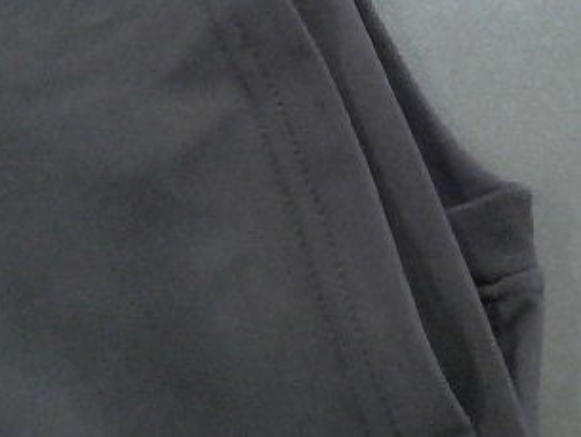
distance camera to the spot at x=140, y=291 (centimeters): 20.1
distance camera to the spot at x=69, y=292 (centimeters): 20.5
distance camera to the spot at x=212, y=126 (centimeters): 20.8
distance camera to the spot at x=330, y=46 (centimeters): 20.4
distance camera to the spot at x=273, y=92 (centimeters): 20.5
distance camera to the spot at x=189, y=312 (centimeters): 19.8
